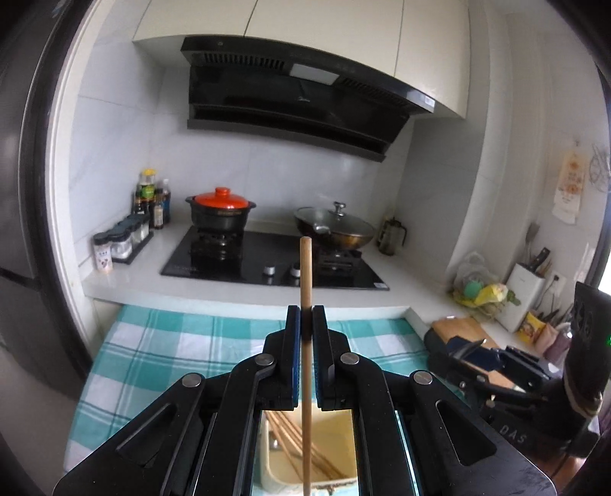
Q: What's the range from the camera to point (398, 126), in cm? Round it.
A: About 86 centimeters
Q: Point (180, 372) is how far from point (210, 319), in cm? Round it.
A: About 18 centimeters
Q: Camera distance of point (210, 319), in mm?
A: About 558 millimeters
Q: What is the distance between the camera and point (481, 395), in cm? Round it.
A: About 10 centimeters
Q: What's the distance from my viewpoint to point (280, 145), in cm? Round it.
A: About 98 centimeters
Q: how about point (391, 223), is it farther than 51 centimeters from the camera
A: Yes
